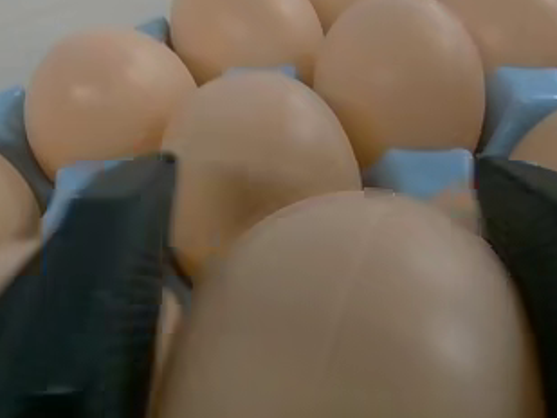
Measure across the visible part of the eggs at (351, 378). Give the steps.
Physical size ≈ 3.9 cm
Opposite edges: (168, 378), (538, 378)
Size in the image = 538 - 168 = 370 px
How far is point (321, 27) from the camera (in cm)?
20.6
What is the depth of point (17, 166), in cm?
15.0
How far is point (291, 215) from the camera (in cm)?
8.7
